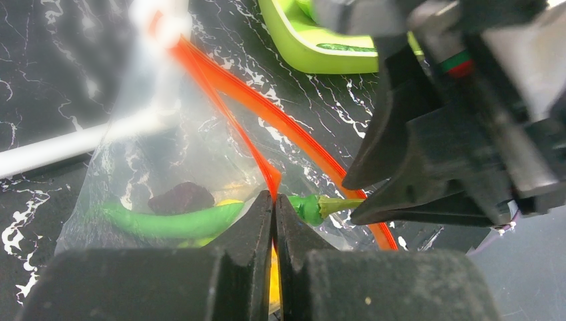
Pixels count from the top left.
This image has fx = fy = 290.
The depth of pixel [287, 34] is forty-three centimetres.
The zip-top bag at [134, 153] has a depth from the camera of thirty-five centimetres.
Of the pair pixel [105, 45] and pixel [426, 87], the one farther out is pixel [105, 45].
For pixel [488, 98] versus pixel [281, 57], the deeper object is pixel [281, 57].
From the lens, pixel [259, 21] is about fifty-two centimetres away.
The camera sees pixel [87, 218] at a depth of thirty-one centimetres.
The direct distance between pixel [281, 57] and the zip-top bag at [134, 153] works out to twenty-eight centimetres.
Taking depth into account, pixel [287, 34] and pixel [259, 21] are twelve centimetres apart.
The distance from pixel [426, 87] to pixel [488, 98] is four centimetres.
